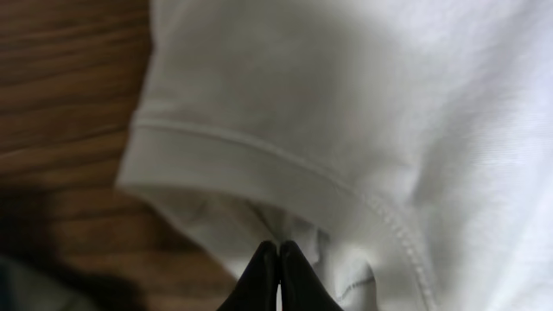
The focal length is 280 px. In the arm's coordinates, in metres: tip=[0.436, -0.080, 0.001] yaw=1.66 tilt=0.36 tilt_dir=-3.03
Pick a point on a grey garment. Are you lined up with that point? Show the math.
Grey garment: pixel (31, 293)
Where the gripper would land: (276, 245)
Offset right in the picture: about -0.084 m
Offset up in the picture: about -0.014 m
Picture right, in the arm's axes = (cos(yaw), sin(yaw)) = (cos(1.66), sin(1.66)) = (-0.089, 0.996)
Picture up, in the arm's axes = (-sin(yaw), cos(yaw)) = (-0.996, -0.089)
Move = offset right * picture right + offset up * picture up = -0.084 * (-0.089, 0.996) + (-0.014) * (-0.996, -0.089) = (0.021, -0.082) m
Target = tip + move = (0.436, -0.080) + (0.021, -0.082) = (0.457, -0.162) m
Distance to move = sqrt(0.021^2 + (-0.082)^2) = 0.085 m
Lined up (within 0.02 m)? 0.085 >= 0.02, so no
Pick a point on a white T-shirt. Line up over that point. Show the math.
White T-shirt: pixel (354, 111)
Where the gripper would land: (276, 245)
Offset right in the picture: about 0.026 m
Offset up in the picture: about 0.049 m
Picture right, in the arm's axes = (cos(yaw), sin(yaw)) = (cos(1.66), sin(1.66)) = (-0.089, 0.996)
Picture up, in the arm's axes = (-sin(yaw), cos(yaw)) = (-0.996, -0.089)
Move = offset right * picture right + offset up * picture up = 0.026 * (-0.089, 0.996) + 0.049 * (-0.996, -0.089) = (-0.051, 0.022) m
Target = tip + move = (0.436, -0.080) + (-0.051, 0.022) = (0.385, -0.058) m
Distance to move = sqrt((-0.051)^2 + 0.022^2) = 0.056 m
Lined up before moving (within 0.02 m)? 0.056 >= 0.02, so no
